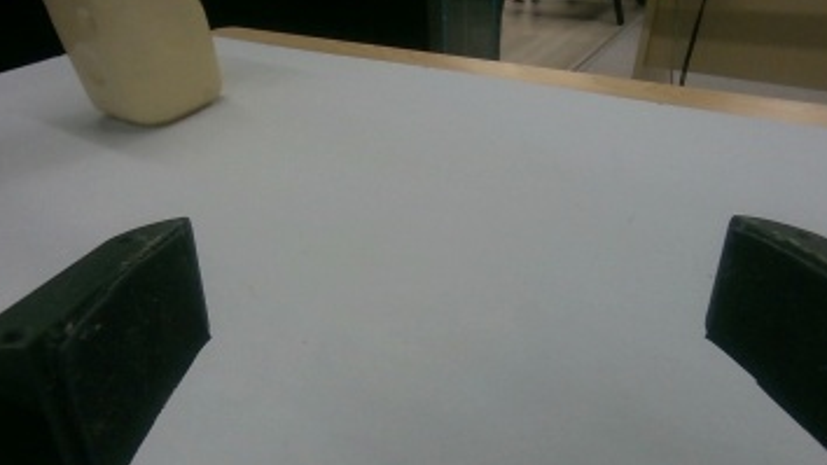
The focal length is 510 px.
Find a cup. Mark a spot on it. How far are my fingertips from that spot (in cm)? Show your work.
Where the fingertips would meet: at (459, 277), depth: about 11.2 cm
Cup: at (141, 38), depth: about 34.8 cm
Ahead = object depth - fingertip depth = 34.8 - 11.2 = 23.6 cm
Right of the fingertips: about -20.1 cm
Down from the fingertips: about -15.0 cm
Total distance = sqrt(ahead^2 + right^2 + down^2) = sqrt(23.6^2 + (-20.1)^2 + (-15.0)^2) = 34.4 cm
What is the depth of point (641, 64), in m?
1.492
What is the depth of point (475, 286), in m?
0.226
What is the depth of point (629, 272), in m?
0.226
